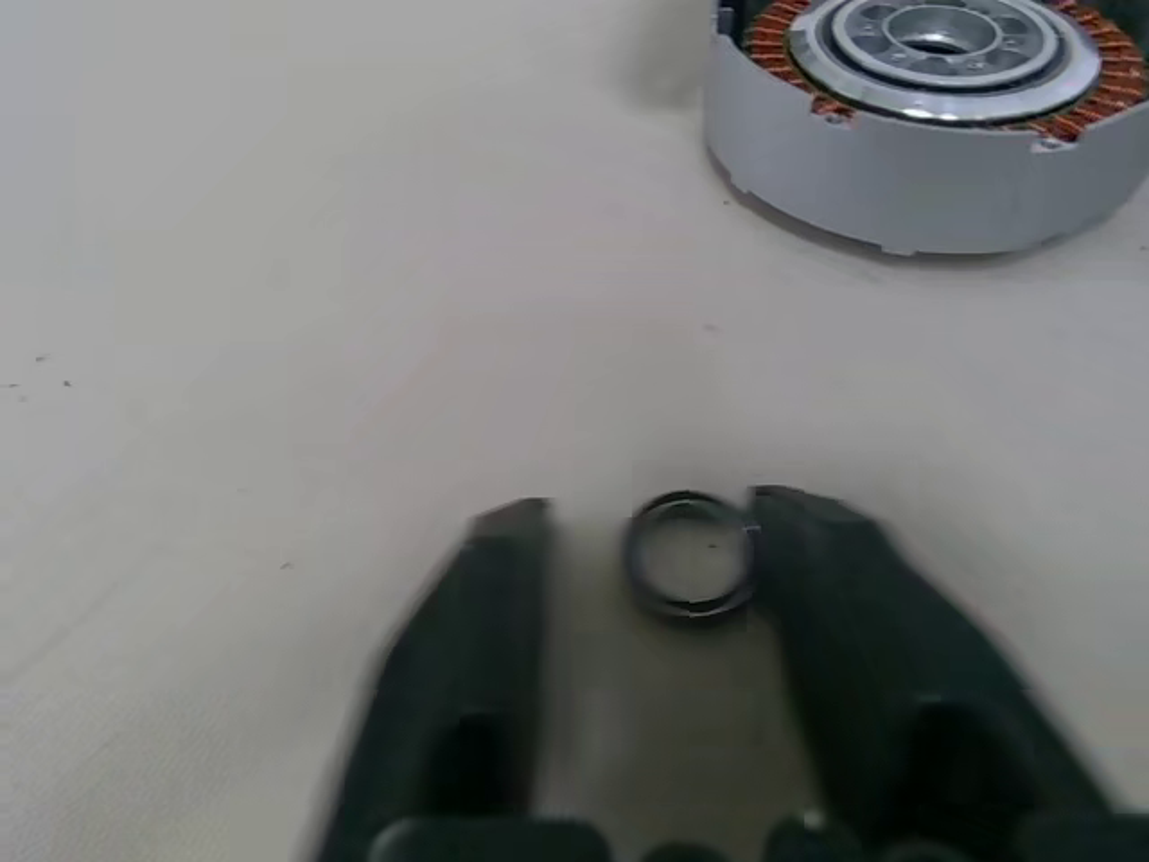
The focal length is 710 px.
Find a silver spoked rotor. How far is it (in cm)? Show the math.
Pixel: (936, 61)
Edge pixels: (796, 61), (1099, 61)
Span in pixels = 1099 - 796 = 303 px
True span ≈ 5.9 cm
Depth = focal length · true span / span in pixels = 710 · 5.9 / 303 = 13.8 cm
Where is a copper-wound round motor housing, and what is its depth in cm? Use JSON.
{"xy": [966, 85], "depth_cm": 12.9}
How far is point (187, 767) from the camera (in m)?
0.089
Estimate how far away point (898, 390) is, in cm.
11.9
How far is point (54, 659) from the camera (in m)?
0.097
